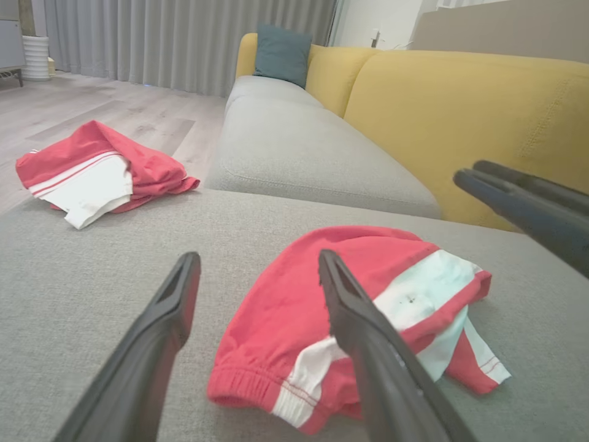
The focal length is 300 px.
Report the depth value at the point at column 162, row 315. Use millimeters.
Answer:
about 72 mm
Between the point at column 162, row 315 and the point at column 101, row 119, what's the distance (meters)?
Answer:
about 2.288 m
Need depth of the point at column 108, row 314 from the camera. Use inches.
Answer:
about 8.5 in
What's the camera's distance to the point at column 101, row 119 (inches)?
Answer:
about 73.2 in
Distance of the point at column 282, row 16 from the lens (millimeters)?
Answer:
about 3260 mm
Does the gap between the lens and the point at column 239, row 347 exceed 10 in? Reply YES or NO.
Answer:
NO
